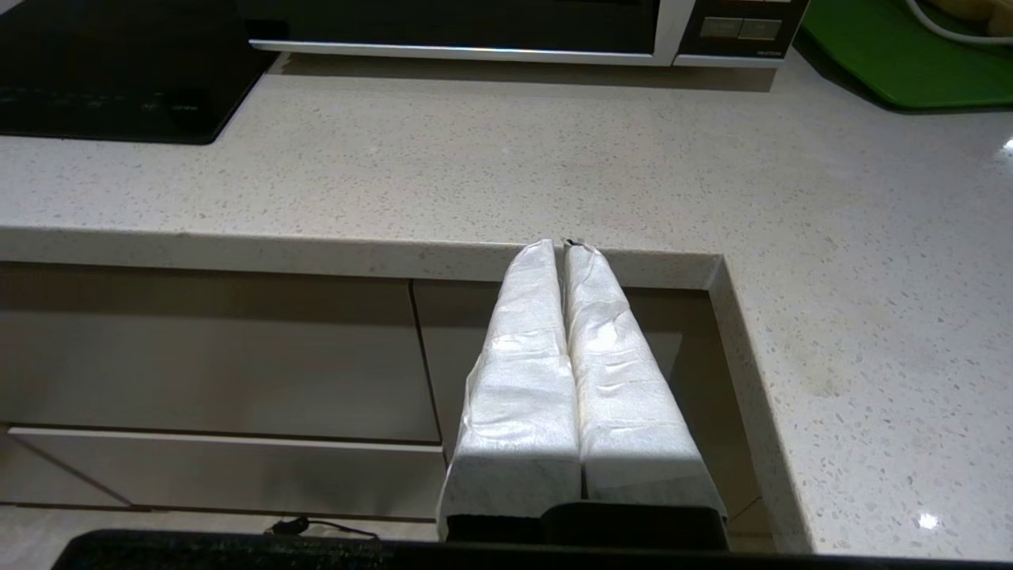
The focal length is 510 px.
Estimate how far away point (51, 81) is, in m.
0.485
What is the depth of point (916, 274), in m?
0.324
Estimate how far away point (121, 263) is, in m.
0.374
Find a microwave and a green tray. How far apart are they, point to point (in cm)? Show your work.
Microwave: pixel (613, 32), depth ≈ 43.7 cm
Green tray: pixel (930, 74), depth ≈ 48.7 cm
Offset across the image ≈ 31.8 cm
Depth offset = 48.7 - 43.7 = 5.0 cm
Total distance = √(offset across the image² + depth offset²) = √(31.8² + 5.0²) = 32.2 cm
